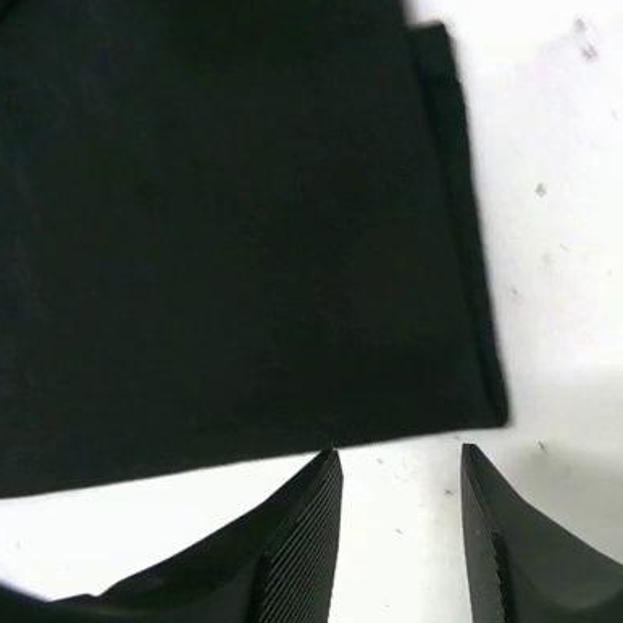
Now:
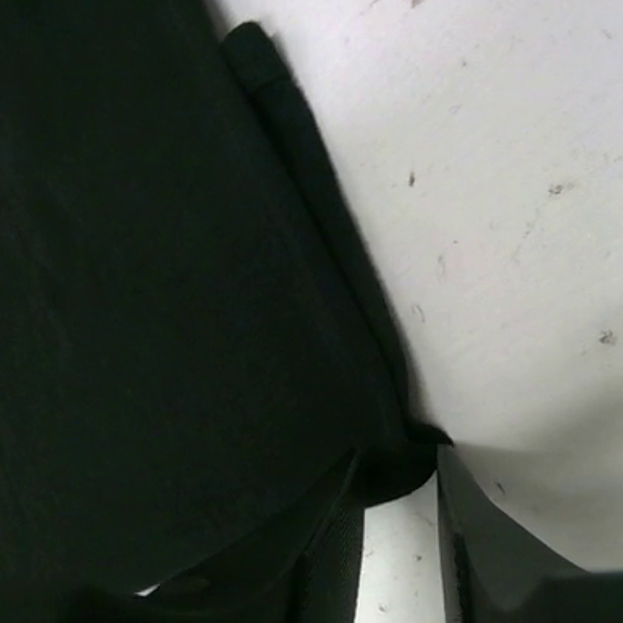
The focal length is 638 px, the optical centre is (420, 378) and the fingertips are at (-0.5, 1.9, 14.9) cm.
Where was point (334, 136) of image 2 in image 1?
[480, 134]
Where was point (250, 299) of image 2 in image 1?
[360, 244]
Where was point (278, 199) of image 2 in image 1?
[417, 170]
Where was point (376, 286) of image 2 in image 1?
[482, 265]
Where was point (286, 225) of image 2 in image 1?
[418, 193]
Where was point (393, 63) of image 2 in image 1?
[552, 95]
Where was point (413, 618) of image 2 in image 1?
[429, 543]
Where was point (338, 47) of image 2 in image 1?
[507, 68]
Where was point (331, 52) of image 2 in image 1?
[500, 69]
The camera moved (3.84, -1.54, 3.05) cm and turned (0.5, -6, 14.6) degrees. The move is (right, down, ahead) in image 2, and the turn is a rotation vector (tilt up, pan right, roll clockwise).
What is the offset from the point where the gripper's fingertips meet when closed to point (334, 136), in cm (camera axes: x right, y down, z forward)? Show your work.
Same point in image 1: (480, 134)
Lens distortion: small
Without the rotation = (480, 134) rotated by (-0.5, 6, -14.6) degrees = (484, 122)
Parallax in x = 484 - 334 = 150 px
Pixels from centre = 484 - 420 = 64 px
Depth = (focal length × move right - pixels from centre × move ahead) / parallax = (638 × 3.84 - 64 × 3.05) / 150 = (2449.92 - 195.2) / 150 = 2254.72 / 150 = 15.0 cm
Right of the camera = (x - centre x) × depth / focal length = (334 - 420) × 15.0 / 638 = -2.0 cm
Down from the camera = (y - centre y) × depth / focal length = (136 - 378) × 15.0 / 638 = -5.7 cm
Offset = (right, down, depth) - fingertips = (-2.0, -5.7, 15.0) - (-0.5, 1.9, 14.9) = (-1.5, -7.6, 0.1) cm
Between the fingers? no
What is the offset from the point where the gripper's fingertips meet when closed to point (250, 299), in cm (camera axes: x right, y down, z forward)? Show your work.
Same point in image 1: (360, 244)
Lens distortion: small
Without the rotation = (360, 244) rotated by (-0.5, 6, -14.6) degrees = (395, 262)
Parallax in x = 395 - 250 = 145 px
Pixels from centre = 395 - 420 = -25 px
Depth = (focal length × move right - pixels from centre × move ahead) / parallax = (638 × 3.84 - (-25) × 3.05) / 145 = (2449.92 - (-76.25)) / 145 = 2526.17 / 145 = 17.4 cm
Right of the camera = (x - centre x) × depth / focal length = (250 - 420) × 17.4 / 638 = -4.6 cm
Down from the camera = (y - centre y) × depth / focal length = (299 - 378) × 17.4 / 638 = -2.2 cm
Offset = (right, down, depth) - fingertips = (-4.6, -2.2, 17.4) - (-0.5, 1.9, 14.9) = (-4.1, -4.1, 2.5) cm
Between the fingers? no
